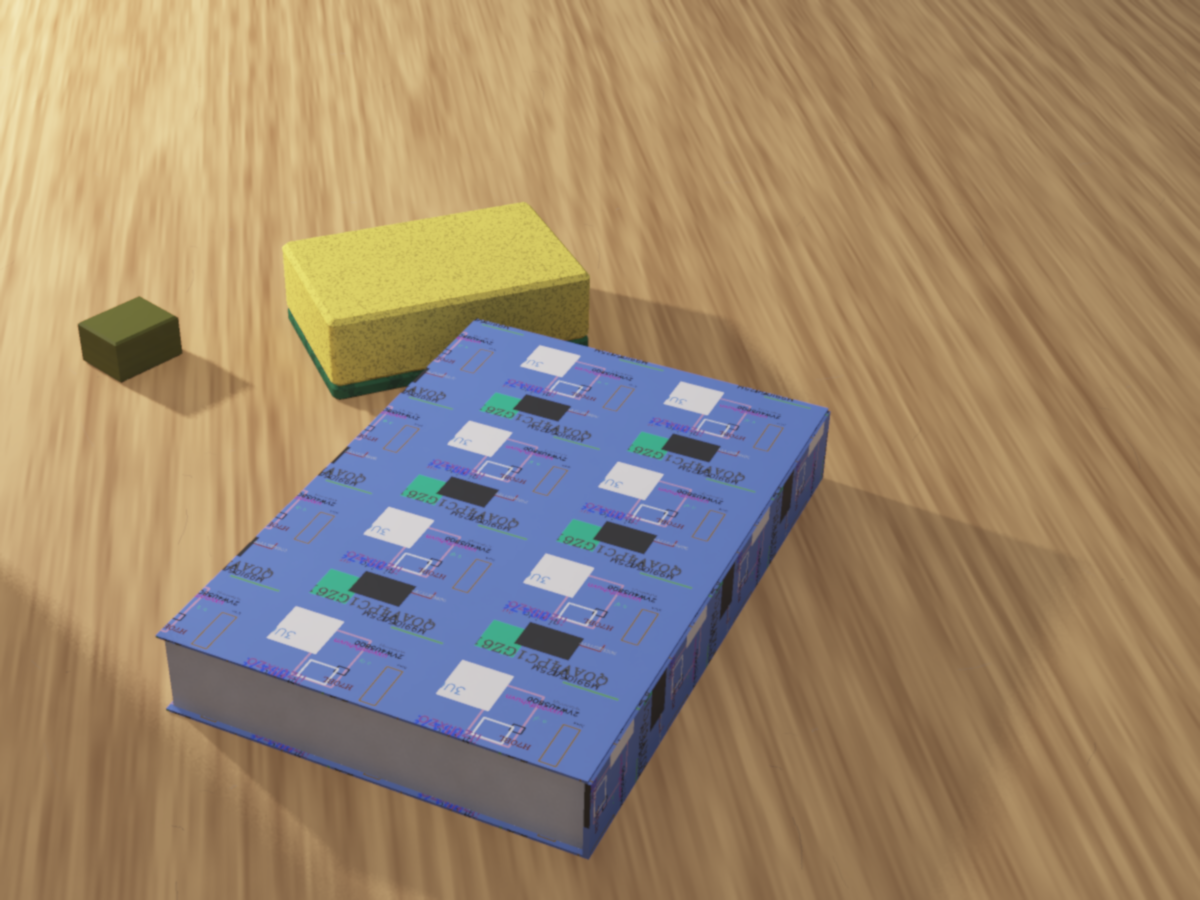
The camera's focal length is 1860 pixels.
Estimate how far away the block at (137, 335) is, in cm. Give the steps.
Physical size ≈ 4.1 cm
Opposite edges: (84, 359), (177, 318)
Size in the image = sqrt((177 - 84)^2 + (359 - 318)^2) = 102 px
Distance = focal length * physical size / size in the image = 1860 * 4.1 / 102 = 74.8 cm
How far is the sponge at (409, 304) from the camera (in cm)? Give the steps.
Physical size ≈ 12.4 cm
Opposite edges: (292, 324), (588, 274)
Size in the image = sqrt((588 - 292)^2 + (324 - 274)^2) = 300 px
Distance = focal length * physical size / size in the image = 1860 * 12.4 / 300 = 76.9 cm
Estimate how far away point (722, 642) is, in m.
0.619
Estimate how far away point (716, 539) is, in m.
0.614
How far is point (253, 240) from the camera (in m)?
0.842
